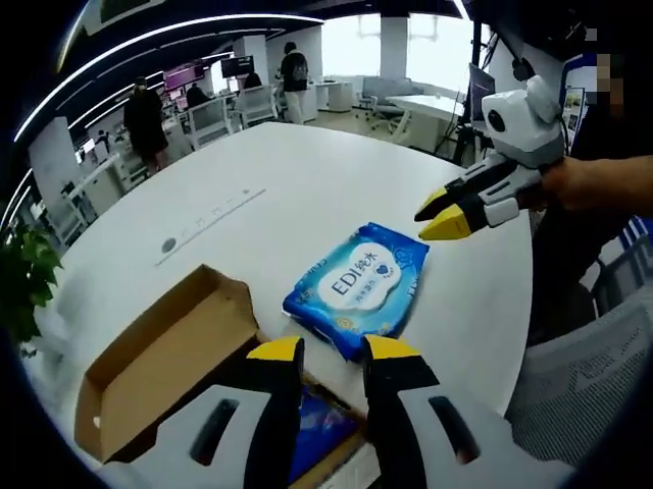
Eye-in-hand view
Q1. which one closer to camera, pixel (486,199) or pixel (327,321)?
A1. Pixel (486,199).

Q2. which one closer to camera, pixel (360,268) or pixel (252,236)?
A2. Pixel (360,268).

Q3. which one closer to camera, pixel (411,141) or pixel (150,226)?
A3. Pixel (150,226).

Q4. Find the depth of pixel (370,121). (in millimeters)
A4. 3462 millimeters.

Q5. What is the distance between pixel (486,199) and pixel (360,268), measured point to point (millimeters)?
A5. 161 millimeters.

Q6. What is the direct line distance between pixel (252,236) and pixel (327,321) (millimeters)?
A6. 216 millimeters.

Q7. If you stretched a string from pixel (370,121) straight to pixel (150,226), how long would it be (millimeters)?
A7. 3926 millimeters.

